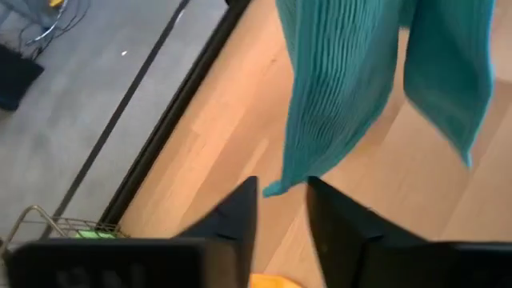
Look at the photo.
Question: How far from the tips of my gripper is the teal cloth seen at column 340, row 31 in cm? Roughly is fine.
Answer: 6cm

